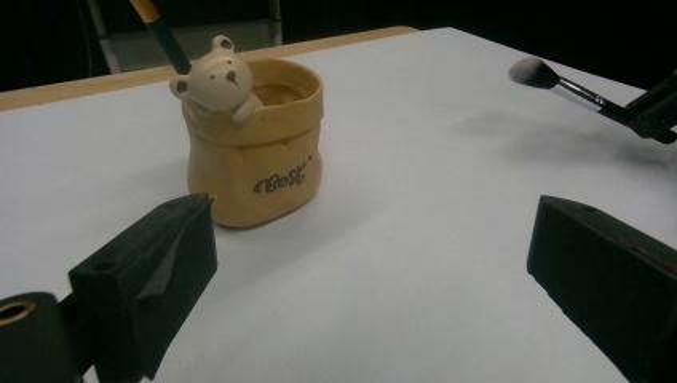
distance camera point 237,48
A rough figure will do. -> 172cm.
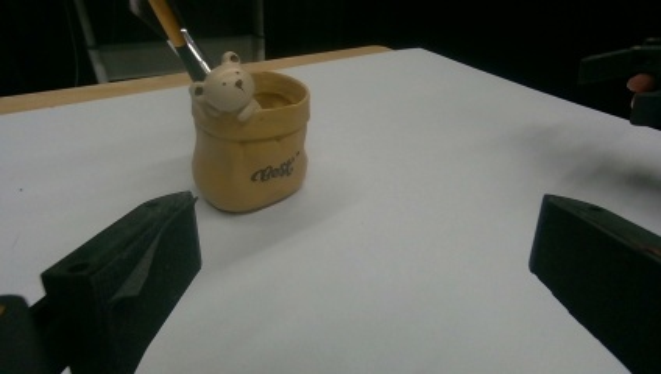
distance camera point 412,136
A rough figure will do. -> 37cm.
